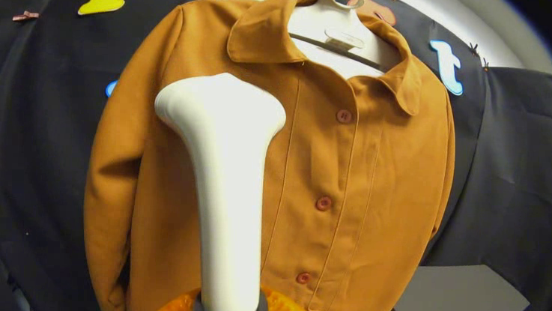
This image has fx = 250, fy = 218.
the white steamer at <228, 205> to the brown jacket at <347, 190> straight line (centimeters) ... 15.7
the brown jacket at <347, 190> minus the white steamer at <228, 205> depth (centimeters) ... 12.6
3D dist the surface at <143, 297> to the surface at <261, 58> (centimeters) ... 29.6
farther from viewpoint the surface at <261, 58> vs the surface at <404, 277> ... surface at <404, 277>
the surface at <343, 123> z distance from camera (centimeters) ... 22.8
closer to camera (the surface at <86, 107> vs the surface at <404, 240>) ... surface at <404, 240>
viewer distance to the surface at <56, 43> (centimeters) ... 45.2
depth of the surface at <143, 297> (centimeters) ... 18.4
